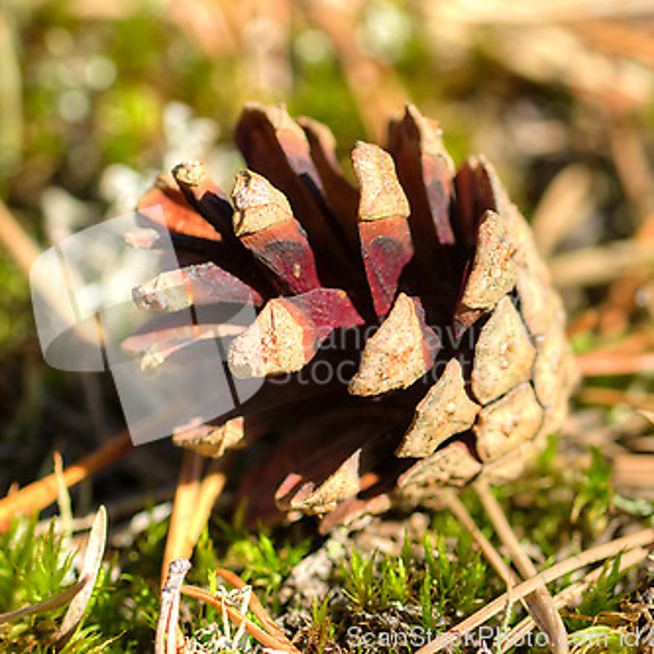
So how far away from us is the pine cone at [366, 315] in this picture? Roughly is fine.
0.10 m
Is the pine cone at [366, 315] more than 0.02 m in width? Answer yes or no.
Yes
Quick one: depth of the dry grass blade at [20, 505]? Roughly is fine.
0.11 m
